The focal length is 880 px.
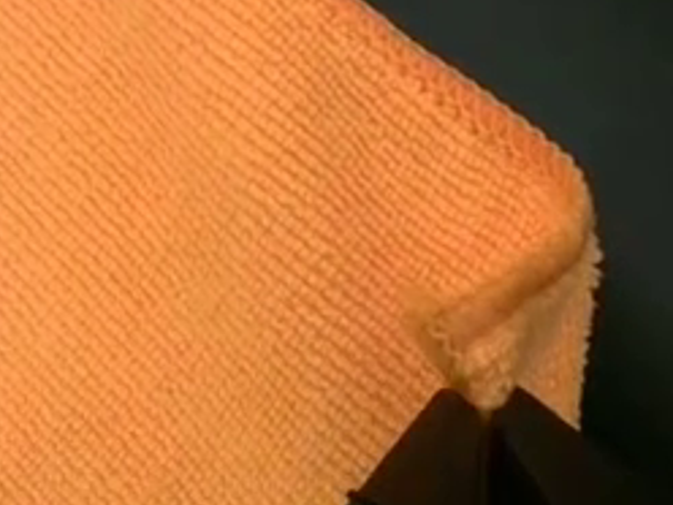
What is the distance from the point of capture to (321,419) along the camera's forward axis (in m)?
0.119

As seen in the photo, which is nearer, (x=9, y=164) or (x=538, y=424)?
(x=538, y=424)

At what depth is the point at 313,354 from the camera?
0.120m

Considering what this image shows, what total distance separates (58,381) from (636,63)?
9.9 centimetres

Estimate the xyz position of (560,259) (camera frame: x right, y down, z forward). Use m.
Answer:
(0.029, 0.001, 0.112)

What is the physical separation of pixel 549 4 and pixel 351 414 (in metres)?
0.071

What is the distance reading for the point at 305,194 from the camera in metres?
0.122

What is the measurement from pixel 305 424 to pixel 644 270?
0.054 m

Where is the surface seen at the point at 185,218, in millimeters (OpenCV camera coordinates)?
(-22, -5, 129)

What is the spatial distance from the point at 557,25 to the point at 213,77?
0.053 m

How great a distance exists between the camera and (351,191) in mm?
120

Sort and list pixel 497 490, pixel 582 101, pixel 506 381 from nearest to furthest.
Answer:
pixel 497 490, pixel 506 381, pixel 582 101

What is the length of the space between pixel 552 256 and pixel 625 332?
0.075ft

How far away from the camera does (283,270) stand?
122 millimetres

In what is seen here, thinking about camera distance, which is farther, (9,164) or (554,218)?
(9,164)

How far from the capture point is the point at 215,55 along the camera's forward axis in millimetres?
130

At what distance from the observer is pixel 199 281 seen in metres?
0.128

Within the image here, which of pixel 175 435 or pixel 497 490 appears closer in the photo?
pixel 497 490

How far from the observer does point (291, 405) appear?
12.1 cm

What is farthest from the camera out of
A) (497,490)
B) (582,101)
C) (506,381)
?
(582,101)

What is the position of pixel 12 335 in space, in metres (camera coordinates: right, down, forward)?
(-0.049, 0.013, 0.136)

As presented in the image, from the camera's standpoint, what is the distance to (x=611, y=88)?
0.132 meters

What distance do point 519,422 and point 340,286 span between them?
0.036 meters
